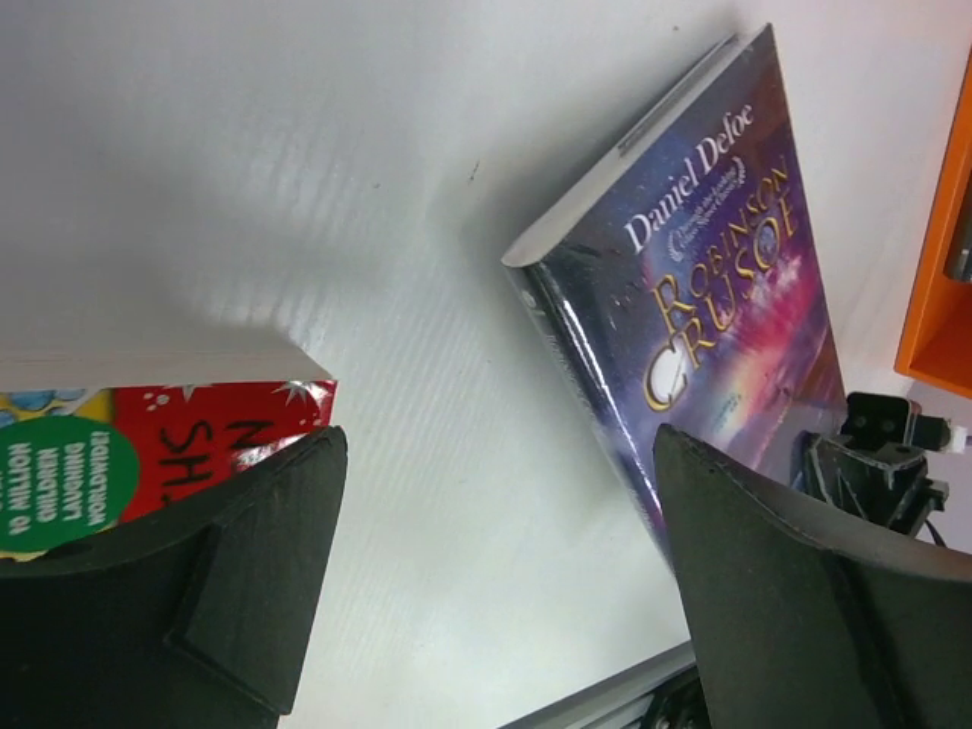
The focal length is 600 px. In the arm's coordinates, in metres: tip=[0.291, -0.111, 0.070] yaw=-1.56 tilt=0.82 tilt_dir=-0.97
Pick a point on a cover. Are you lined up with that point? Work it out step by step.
Cover: pixel (679, 304)
Spot straight below the gripper: (382, 369)
Error right in the image ≈ 0.093 m
Error up in the image ≈ 0.011 m
Image right, in the arm's axes = (cos(yaw), sin(yaw)) = (cos(-1.56), sin(-1.56)) = (0.011, -1.000)
Image up, in the arm's axes = (-sin(yaw), cos(yaw)) = (1.000, 0.011)
Move = error right × image right + error up × image up = 0.093 × (0.011, -1.000) + 0.011 × (1.000, 0.011) = (0.012, -0.093) m
Goal = tip + move = (0.291, -0.111) + (0.012, -0.093) = (0.303, -0.204) m
Length of the move = √(0.012² + (-0.093)²) = 0.094 m
Lined up (within 0.02 m)? 0.094 ≥ 0.02, so no
